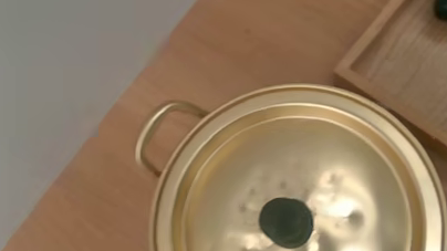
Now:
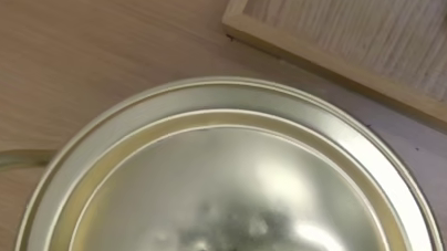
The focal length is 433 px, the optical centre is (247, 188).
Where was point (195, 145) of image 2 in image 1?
[298, 123]
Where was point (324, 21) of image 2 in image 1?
[403, 87]
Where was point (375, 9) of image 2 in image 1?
[441, 86]
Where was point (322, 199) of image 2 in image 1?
[371, 173]
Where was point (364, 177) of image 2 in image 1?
[402, 166]
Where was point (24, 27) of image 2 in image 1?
[206, 54]
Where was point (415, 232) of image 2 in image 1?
[430, 210]
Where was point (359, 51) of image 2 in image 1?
[424, 110]
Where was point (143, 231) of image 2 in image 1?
[249, 168]
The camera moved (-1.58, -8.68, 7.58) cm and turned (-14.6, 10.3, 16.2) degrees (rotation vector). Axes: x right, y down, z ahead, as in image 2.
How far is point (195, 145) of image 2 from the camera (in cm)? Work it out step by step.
Match in image 1: (298, 123)
Lens distortion: small
Corrected for the turn = (298, 123) rotated by (14.6, -10.3, -16.2) degrees = (183, 3)
Disparity in y = 3 - 145 = -142 px
Pixels from centre = 3 - 188 = -185 px
Depth = (focal length · move down - pixels from centre · move ahead) / disparity = (433 · (-8.68) - (-185) · 7.58) / (-142) = (-3758.44 - (-1402.3)) / (-142) = -2356.14 / (-142) = 16.6 cm
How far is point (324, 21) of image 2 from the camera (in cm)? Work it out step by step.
Match in image 1: (403, 87)
Lens distortion: small
Corrected for the turn = (403, 87) rotated by (14.6, -10.3, -16.2) degrees = (280, -64)
Disparity in y = -64 - 21 = -85 px
Pixels from centre = -64 - 188 = -252 px
Depth = (focal length · move down - pixels from centre · move ahead) / disparity = (433 · (-8.68) - (-252) · 7.58) / (-85) = (-3758.44 - (-1910.16)) / (-85) = -1848.28 / (-85) = 21.7 cm
